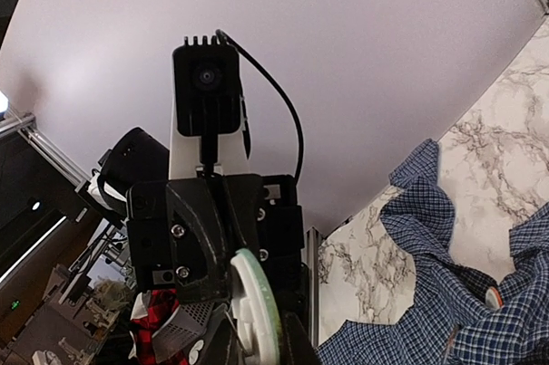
In your own frame, how far and which ways do you need to move to touch the garment at 362,359? Answer in a sentence.
It needs 12.3 centimetres right, 22.5 centimetres down and 10.7 centimetres forward.
